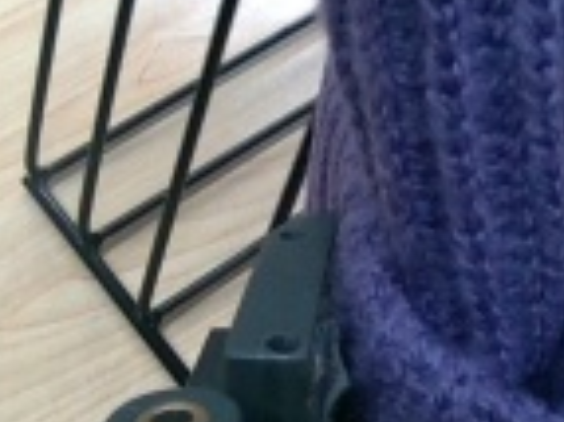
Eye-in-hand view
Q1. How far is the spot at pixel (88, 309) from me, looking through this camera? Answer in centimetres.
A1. 24.0

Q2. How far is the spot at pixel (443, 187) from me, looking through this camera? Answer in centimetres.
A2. 7.3

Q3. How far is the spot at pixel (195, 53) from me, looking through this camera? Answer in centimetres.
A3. 29.2

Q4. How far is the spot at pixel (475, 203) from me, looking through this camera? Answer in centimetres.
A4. 7.3

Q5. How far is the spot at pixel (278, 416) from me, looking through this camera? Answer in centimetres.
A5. 7.5

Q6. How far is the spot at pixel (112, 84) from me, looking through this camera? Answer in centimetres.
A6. 22.3

